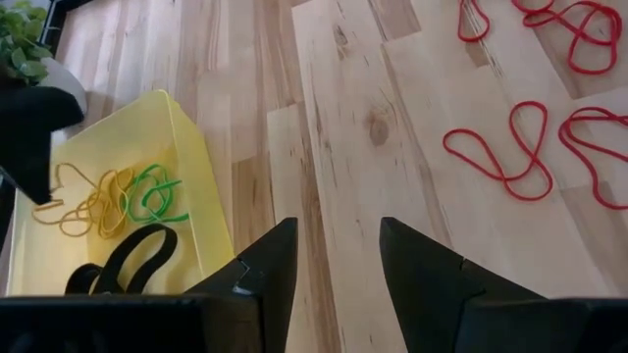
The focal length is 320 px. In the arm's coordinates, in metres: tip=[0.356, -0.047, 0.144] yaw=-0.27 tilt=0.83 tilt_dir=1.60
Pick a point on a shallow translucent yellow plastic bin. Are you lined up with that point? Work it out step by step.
Shallow translucent yellow plastic bin: at (147, 135)
Going straight down, the gripper lands at: (392, 284)
Error right in the picture ≈ -0.245 m
Error up in the picture ≈ 0.162 m
Picture right, in the arm's axes = (cos(yaw), sin(yaw)) = (cos(-0.27), sin(-0.27)) = (0.964, -0.267)
Picture up, in the arm's axes = (-sin(yaw), cos(yaw)) = (0.267, 0.964)
Move = error right * picture right + error up * picture up = -0.245 * (0.964, -0.267) + 0.162 * (0.267, 0.964) = (-0.193, 0.222) m
Goal = tip + move = (0.356, -0.047) + (-0.193, 0.222) = (0.163, 0.175) m
Distance to move = sqrt((-0.193)^2 + 0.222^2) = 0.294 m
Lined up (within 0.02 m)? 0.294 >= 0.02, so no
